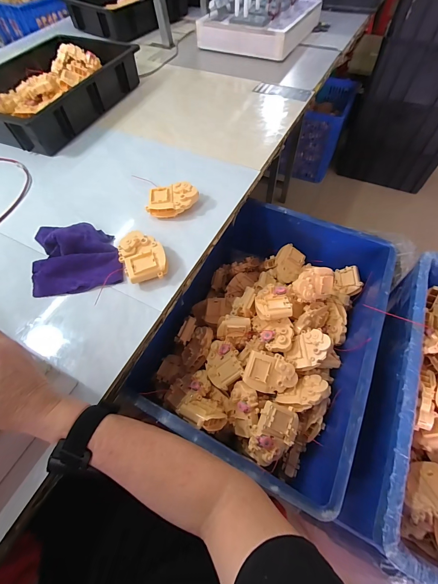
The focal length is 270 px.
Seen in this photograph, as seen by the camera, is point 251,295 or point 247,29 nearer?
point 251,295

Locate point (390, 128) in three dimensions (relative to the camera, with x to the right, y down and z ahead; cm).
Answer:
(89.2, -84.7, 140.5)

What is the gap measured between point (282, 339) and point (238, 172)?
0.372 meters

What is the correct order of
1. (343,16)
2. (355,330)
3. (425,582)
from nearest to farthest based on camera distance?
(425,582), (355,330), (343,16)

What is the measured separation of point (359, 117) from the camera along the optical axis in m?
1.424

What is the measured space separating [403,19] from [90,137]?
4.556 ft

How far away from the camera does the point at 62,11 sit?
109.2 centimetres

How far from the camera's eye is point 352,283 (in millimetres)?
646

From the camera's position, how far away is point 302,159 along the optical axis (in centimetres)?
159.9

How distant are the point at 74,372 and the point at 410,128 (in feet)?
5.933

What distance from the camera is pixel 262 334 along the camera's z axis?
1.770 feet

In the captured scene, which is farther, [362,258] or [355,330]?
[362,258]

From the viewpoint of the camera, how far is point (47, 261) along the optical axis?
45.4 centimetres

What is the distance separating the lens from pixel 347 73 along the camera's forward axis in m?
1.968

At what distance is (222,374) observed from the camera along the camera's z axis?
1.746 feet

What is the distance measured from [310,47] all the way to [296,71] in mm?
117

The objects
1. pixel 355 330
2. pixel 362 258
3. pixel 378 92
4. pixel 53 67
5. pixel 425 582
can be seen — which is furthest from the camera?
pixel 378 92

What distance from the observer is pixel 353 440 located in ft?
1.283

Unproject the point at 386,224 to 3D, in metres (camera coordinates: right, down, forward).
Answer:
(0.952, -0.382, 1.541)

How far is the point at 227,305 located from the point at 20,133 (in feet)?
1.975

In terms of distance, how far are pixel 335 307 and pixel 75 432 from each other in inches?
20.79

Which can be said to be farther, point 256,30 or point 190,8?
point 190,8

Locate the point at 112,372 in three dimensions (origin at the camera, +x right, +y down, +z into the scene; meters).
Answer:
(-0.150, 0.113, 0.380)
